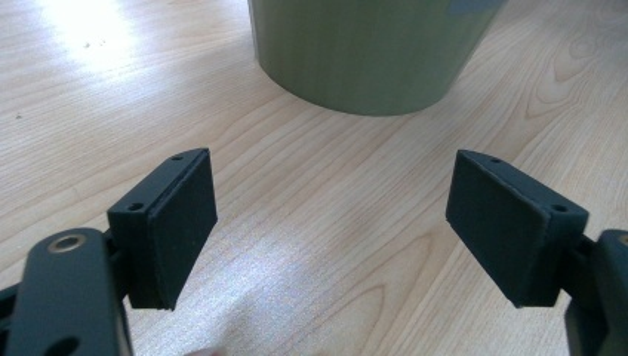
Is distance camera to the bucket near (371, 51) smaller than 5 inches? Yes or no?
no
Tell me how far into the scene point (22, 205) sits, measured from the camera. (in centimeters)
15
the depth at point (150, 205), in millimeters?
72
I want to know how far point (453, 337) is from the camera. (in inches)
5
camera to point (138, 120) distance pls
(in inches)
8
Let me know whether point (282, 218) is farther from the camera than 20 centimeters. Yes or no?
no
